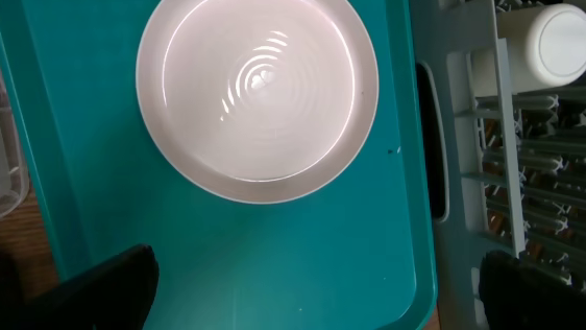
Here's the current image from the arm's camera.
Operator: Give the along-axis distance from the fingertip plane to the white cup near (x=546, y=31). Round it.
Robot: 17cm.
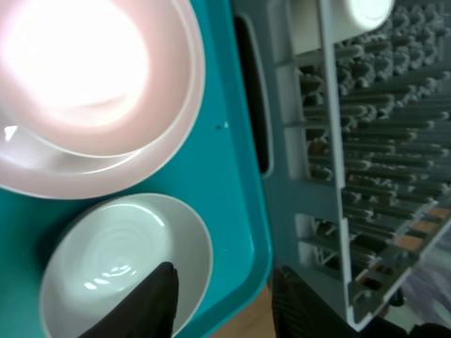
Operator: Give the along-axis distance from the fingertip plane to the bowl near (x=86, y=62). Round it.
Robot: 15cm.
